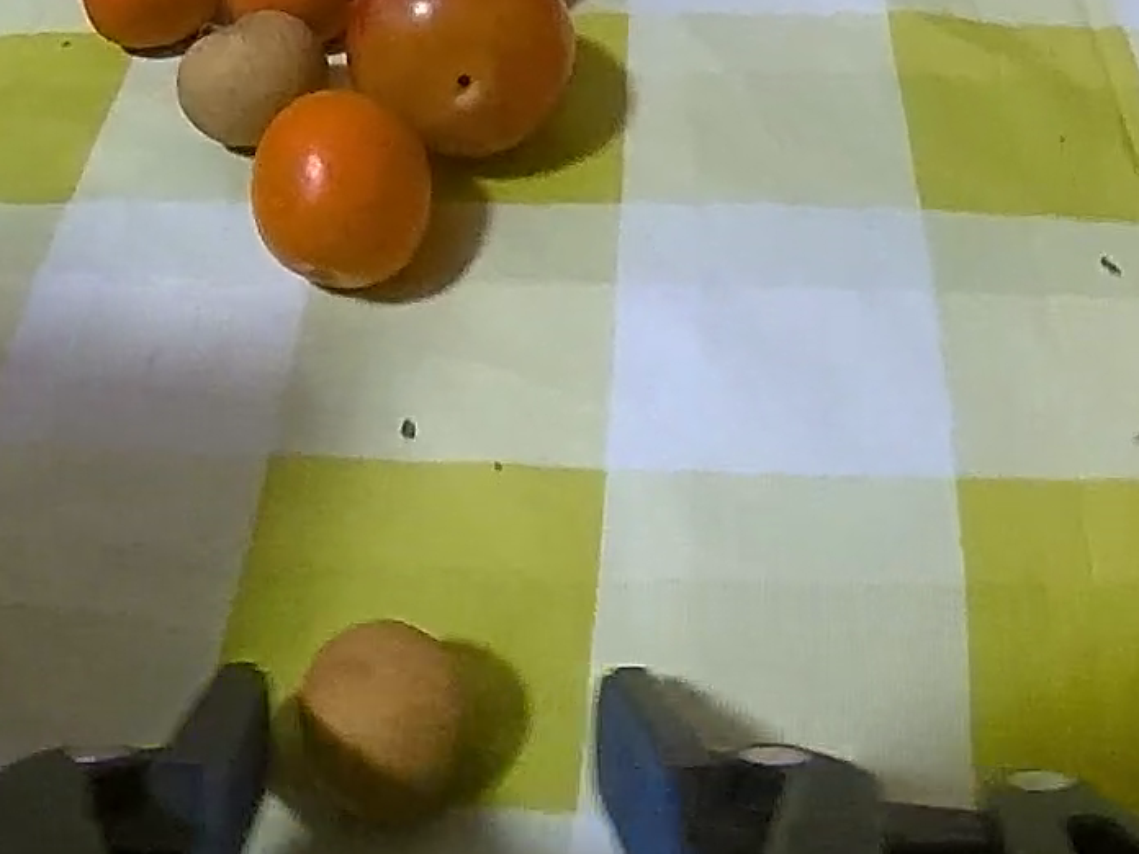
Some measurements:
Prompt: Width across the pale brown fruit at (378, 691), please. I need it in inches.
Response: It's about 0.8 inches across.

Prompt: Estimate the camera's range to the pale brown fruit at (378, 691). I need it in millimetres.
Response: Its depth is about 142 millimetres.

